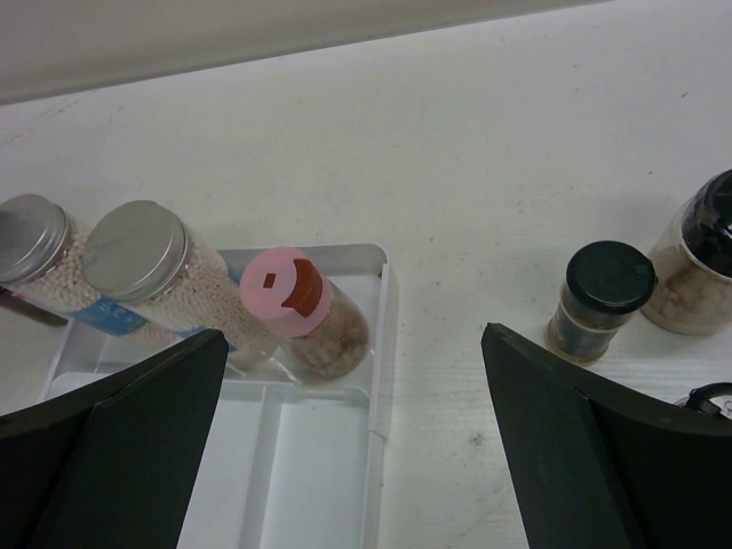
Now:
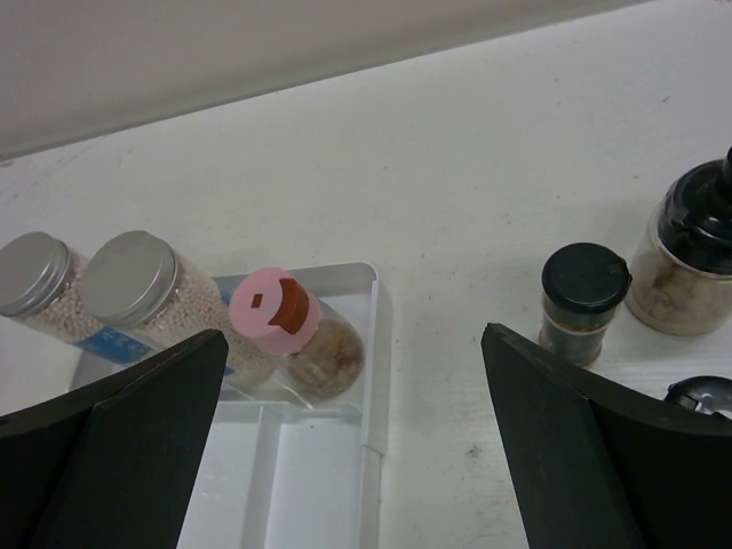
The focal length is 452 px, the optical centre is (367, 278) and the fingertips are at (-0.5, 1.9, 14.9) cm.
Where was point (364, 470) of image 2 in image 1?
[370, 456]
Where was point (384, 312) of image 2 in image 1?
[392, 296]
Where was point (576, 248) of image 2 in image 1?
[603, 245]
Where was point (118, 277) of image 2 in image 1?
[124, 249]
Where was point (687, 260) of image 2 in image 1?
[709, 262]
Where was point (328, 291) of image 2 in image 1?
[336, 270]
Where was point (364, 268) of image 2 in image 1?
[374, 250]
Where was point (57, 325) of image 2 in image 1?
[52, 294]
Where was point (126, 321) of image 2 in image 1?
[132, 297]
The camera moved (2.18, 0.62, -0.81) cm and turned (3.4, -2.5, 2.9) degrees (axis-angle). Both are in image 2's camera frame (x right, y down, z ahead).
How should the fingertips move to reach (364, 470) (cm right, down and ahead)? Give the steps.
Same point in image 1: (370, 456)
Lens distortion: small
With the camera's turn undone = (370, 456) rotated by (-3.4, 2.5, -2.9) degrees = (400, 487)
Parallax in x = 400 − 364 = 36 px
Pixels from centre = 400 − 367 = 33 px
Depth = (focal length × move right − pixels from centre × move ahead) / parallax = (452 × 2.18 − 33 × (-0.81)) / 36 = (985.36 − (-26.73)) / 36 = 1012.09 / 36 = 28.1 cm
Right of the camera = (x − centre x) × depth / focal length = (364 − 367) × 28.1 / 452 = -0.2 cm
Down from the camera = (y − centre y) × depth / focal length = (470 − 278) × 28.1 / 452 = 11.9 cm
Offset = (right, down, depth) − fingertips = (-0.2, 11.9, 28.1) − (-0.5, 1.9, 14.9) = (0.3, 10.0, 13.2) cm
Would closing now pinch that exact spot? no
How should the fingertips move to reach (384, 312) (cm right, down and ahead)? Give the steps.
Same point in image 1: (392, 296)
Lens distortion: small
With the camera's turn undone = (392, 296) rotated by (-3.4, 2.5, -2.9) degrees = (414, 321)
Parallax in x = 414 − 384 = 30 px
Pixels from centre = 414 − 367 = 47 px
Depth = (focal length × move right − pixels from centre × move ahead) / parallax = (452 × 2.18 − 47 × (-0.81)) / 30 = (985.36 − (-38.07)) / 30 = 1023.43 / 30 = 34.1 cm
Right of the camera = (x − centre x) × depth / focal length = (384 − 367) × 34.1 / 452 = 1.3 cm
Down from the camera = (y − centre y) × depth / focal length = (312 − 278) × 34.1 / 452 = 2.6 cm
Offset = (right, down, depth) − fingertips = (1.3, 2.6, 34.1) − (-0.5, 1.9, 14.9) = (1.8, 0.7, 19.2) cm
Would closing now pinch that exact spot? no
